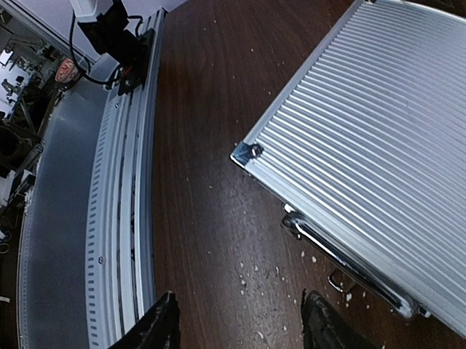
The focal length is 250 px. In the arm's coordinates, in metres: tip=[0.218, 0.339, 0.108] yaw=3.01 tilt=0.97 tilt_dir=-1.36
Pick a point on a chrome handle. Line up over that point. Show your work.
Chrome handle: pixel (295, 222)
Spot straight below the gripper: (296, 295)
Error right in the picture ≈ 0.017 m
Error up in the picture ≈ 0.043 m
Picture right, in the arm's axes = (cos(yaw), sin(yaw)) = (cos(3.01), sin(3.01)) = (-0.991, 0.131)
Picture up, in the arm's axes = (-sin(yaw), cos(yaw)) = (-0.131, -0.991)
Move = error right × picture right + error up × picture up = 0.017 × (-0.991, 0.131) + 0.043 × (-0.131, -0.991) = (-0.022, -0.040) m
Target = tip + move = (0.218, 0.339) + (-0.022, -0.040) = (0.196, 0.299) m
Length of the move = √((-0.022)² + (-0.040)²) = 0.046 m
Lined up before the move (within 0.02 m)? 0.046 ≥ 0.02, so no
